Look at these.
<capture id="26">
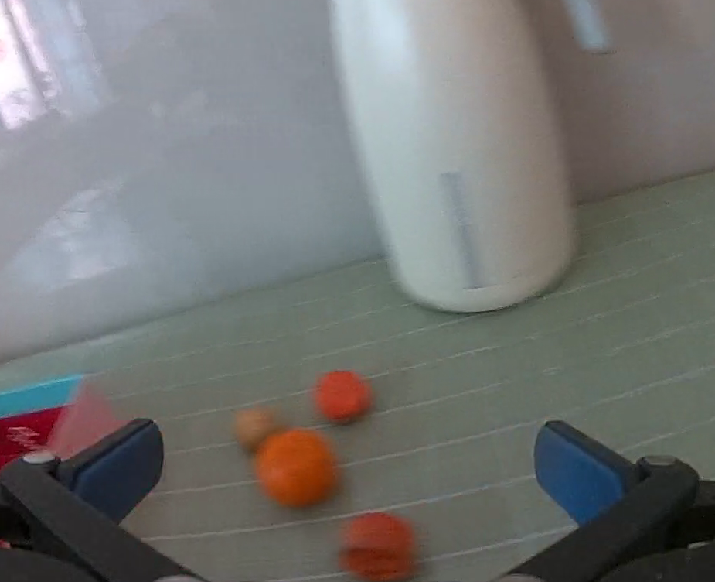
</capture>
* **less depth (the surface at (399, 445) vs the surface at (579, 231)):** The surface at (399, 445)
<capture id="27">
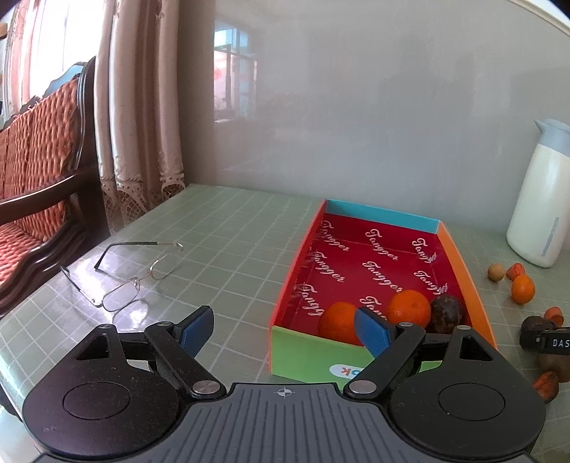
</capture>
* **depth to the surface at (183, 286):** 27.2 cm
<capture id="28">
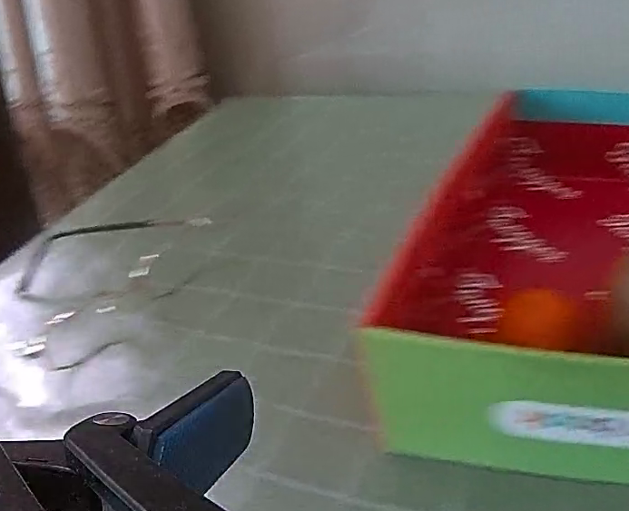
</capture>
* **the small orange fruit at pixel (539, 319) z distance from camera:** 23.3 cm
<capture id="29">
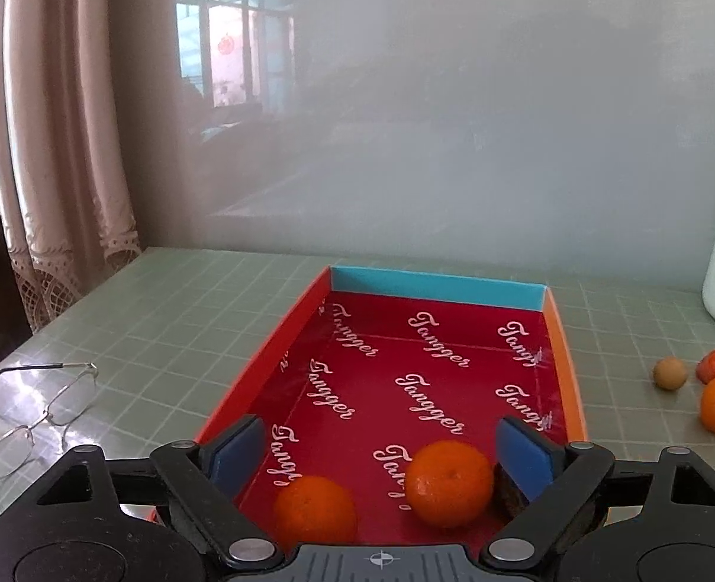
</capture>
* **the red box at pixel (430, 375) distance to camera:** 30.2 cm
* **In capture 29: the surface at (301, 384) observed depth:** 29.1 cm
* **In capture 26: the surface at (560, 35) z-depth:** 39.3 cm
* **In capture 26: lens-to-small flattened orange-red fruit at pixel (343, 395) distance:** 31.6 cm
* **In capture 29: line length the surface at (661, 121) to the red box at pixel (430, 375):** 36.2 cm
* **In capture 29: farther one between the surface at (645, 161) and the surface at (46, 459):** The surface at (645, 161)
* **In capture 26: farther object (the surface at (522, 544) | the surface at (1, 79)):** The surface at (1, 79)
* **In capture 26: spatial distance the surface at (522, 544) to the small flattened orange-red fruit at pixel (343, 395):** 13.2 cm
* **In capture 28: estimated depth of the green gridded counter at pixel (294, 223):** 40.8 cm
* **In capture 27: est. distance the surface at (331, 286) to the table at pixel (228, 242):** 15.4 cm
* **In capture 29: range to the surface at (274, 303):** 40.6 cm
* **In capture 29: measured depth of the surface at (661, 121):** 35.9 cm
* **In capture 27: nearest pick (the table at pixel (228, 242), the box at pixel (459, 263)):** The box
